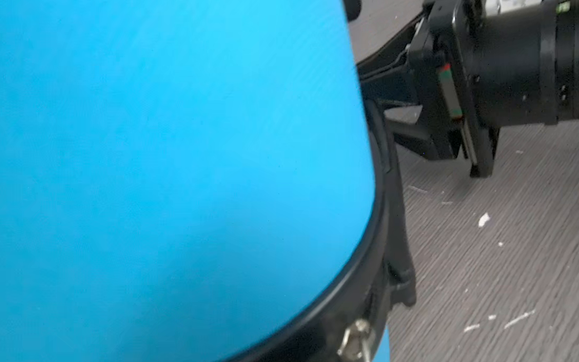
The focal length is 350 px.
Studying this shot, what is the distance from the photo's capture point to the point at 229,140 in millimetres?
65

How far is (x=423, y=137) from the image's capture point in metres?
0.20

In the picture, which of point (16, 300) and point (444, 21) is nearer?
point (16, 300)

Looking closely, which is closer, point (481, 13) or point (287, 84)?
point (287, 84)

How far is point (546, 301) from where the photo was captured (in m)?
0.17

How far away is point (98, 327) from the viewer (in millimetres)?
67

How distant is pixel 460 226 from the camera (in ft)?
0.74

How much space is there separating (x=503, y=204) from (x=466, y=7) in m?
0.13

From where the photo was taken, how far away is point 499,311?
17.5 cm

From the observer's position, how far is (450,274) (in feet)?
0.66

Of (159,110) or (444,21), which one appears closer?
(159,110)

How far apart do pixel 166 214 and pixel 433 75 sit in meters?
0.15

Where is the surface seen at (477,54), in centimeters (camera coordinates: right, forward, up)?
(9.5, 16.8, 6.0)

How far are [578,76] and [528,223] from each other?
0.343 feet

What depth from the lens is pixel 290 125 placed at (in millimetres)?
69

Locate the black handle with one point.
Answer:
(398,232)

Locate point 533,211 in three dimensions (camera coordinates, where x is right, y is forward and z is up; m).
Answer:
(0.170, 0.216, -0.019)
